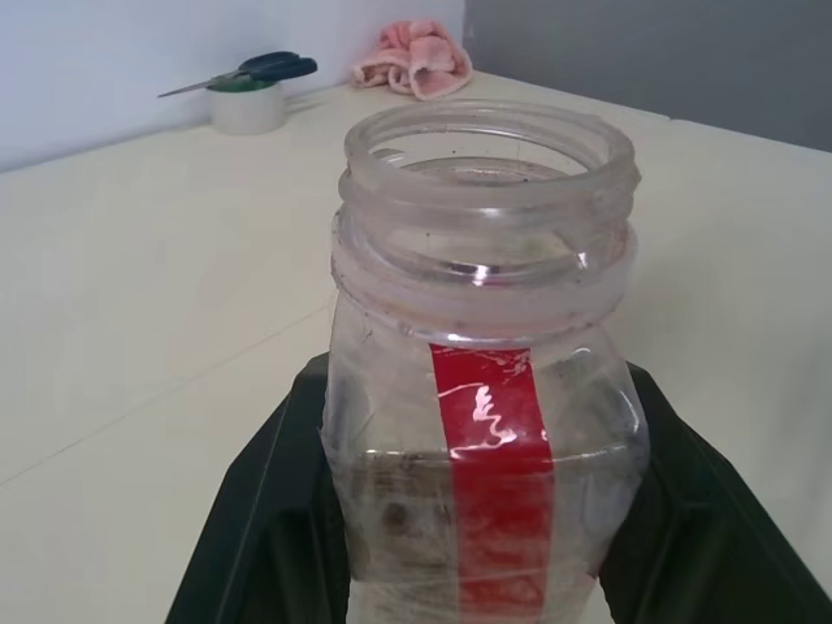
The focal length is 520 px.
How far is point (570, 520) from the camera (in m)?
0.062
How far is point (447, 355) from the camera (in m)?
0.064
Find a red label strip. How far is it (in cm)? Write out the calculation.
Location: (492, 421)
Edge pixels: (454, 487), (554, 476)
Size in the image = sqrt((554 - 454)**2 + (487 - 476)**2) = 101 px
Real size ~ 1.1 cm
Distance = focal length * real size / size in the image = 520 * 1.1 / 101 = 5.7 cm
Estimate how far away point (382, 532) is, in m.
0.064
